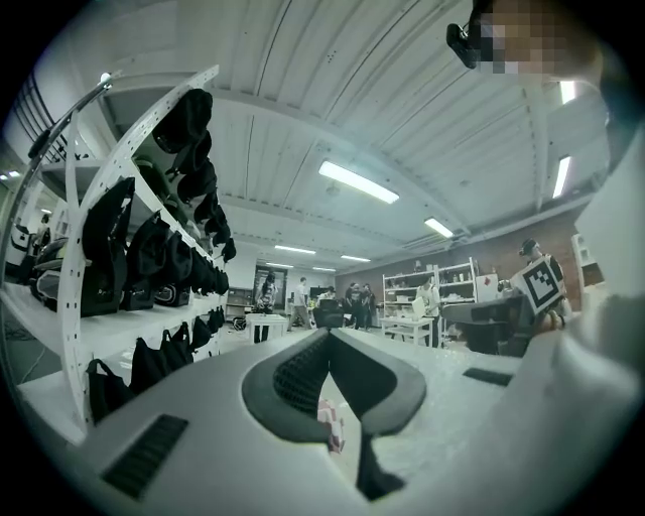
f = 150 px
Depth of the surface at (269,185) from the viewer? 232.0 cm, roughly.
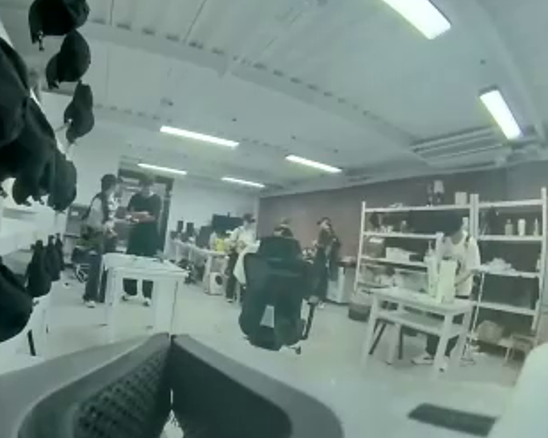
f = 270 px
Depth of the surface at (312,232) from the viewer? 533.8 cm, roughly.
